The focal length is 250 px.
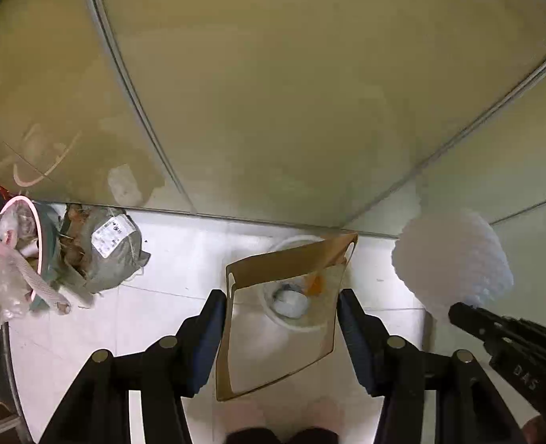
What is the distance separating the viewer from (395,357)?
2.40 inches

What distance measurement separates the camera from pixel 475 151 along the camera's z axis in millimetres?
216

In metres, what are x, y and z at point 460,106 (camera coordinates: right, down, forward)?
(0.177, -0.114, 0.163)

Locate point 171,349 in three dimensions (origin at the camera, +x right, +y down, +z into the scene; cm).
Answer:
(-3.3, 4.1, 6.6)

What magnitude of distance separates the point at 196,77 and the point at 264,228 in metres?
0.480

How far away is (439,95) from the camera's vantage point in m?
0.161

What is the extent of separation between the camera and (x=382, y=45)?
13.1 centimetres

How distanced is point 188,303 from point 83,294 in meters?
0.310

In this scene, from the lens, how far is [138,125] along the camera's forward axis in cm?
24.6

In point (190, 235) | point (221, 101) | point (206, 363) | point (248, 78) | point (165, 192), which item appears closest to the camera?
point (206, 363)

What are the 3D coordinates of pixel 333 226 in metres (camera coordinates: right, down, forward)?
(0.156, 0.011, 0.613)

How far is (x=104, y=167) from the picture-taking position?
34.9cm

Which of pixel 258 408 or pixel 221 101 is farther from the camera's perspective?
pixel 258 408

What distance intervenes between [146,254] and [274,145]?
1.574 feet

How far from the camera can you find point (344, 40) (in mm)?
136

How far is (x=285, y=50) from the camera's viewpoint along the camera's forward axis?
153 mm

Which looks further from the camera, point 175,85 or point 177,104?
point 177,104

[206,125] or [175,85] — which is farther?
[206,125]

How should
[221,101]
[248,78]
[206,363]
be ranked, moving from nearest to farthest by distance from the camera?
1. [206,363]
2. [248,78]
3. [221,101]

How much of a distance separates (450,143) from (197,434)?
2.629ft

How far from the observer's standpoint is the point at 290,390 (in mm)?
514

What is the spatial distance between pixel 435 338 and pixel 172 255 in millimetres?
781

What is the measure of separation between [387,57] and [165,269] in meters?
0.620
